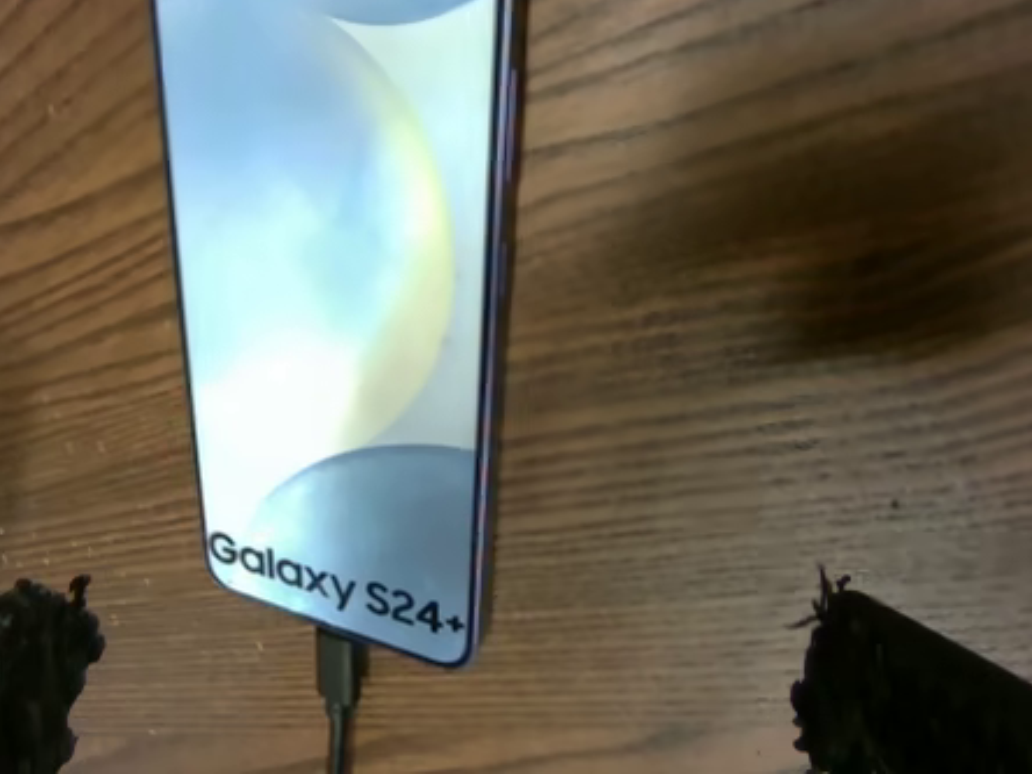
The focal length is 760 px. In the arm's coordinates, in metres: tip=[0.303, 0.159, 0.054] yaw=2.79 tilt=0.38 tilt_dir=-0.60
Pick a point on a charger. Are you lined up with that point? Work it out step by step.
Charger: pixel (340, 677)
Spot straight below the gripper: (569, 430)
Gap right in the picture ~ -0.054 m
Gap up in the picture ~ -0.077 m
Picture right, in the arm's axes = (cos(yaw), sin(yaw)) = (cos(2.79), sin(2.79)) = (-0.939, 0.344)
Picture up, in the arm's axes = (-sin(yaw), cos(yaw)) = (-0.344, -0.939)
Move = gap right * picture right + gap up * picture up = -0.054 * (-0.939, 0.344) + (-0.077) * (-0.344, -0.939) = (0.077, 0.054) m
New position = tip + move = (0.303, 0.159) + (0.077, 0.054) = (0.380, 0.213) m
Length of the move = sqrt(0.077**2 + 0.054**2) = 0.094 m
Lined up (within 0.02 m)? 0.094 >= 0.02, so no
